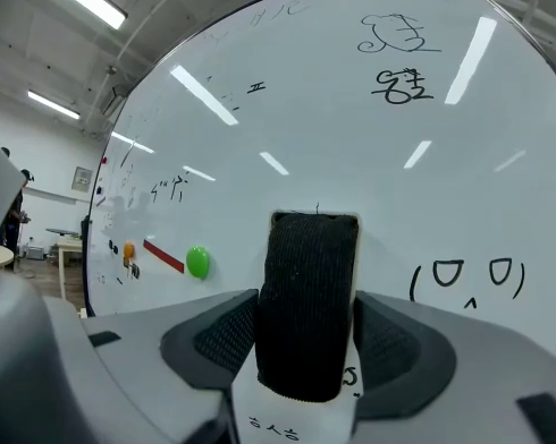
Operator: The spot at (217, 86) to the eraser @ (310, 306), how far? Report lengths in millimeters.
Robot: 279
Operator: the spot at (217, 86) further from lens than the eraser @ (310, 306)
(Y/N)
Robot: Y.
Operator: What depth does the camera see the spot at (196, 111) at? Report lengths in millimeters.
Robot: 206
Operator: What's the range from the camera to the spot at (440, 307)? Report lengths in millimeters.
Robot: 73
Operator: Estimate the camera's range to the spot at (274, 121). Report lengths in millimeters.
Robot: 143
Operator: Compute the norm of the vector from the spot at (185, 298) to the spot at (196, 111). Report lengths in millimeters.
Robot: 236
